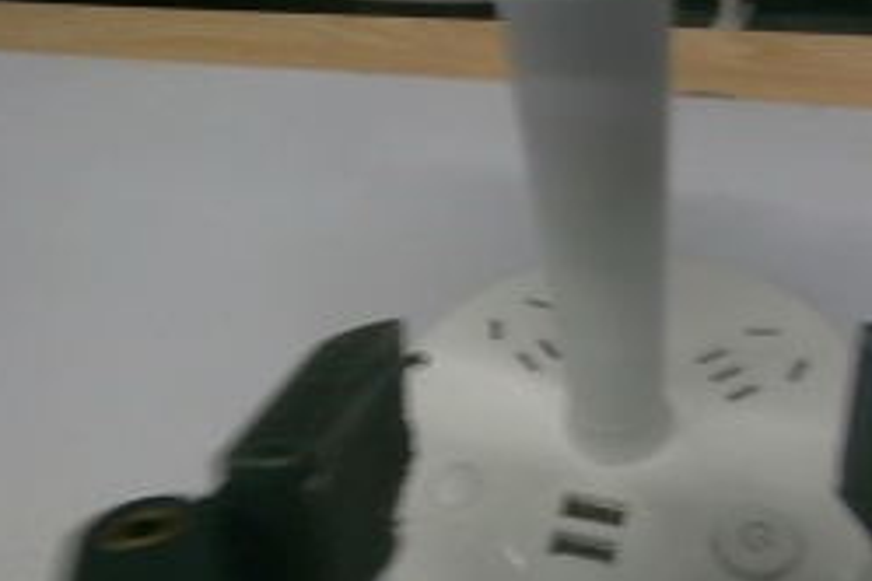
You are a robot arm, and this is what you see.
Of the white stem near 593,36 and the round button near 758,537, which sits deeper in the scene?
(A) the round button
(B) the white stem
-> (A)
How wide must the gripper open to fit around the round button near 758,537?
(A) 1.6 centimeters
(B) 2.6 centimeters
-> (A)
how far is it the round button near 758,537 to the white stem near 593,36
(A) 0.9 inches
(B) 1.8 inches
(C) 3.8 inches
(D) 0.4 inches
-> (C)
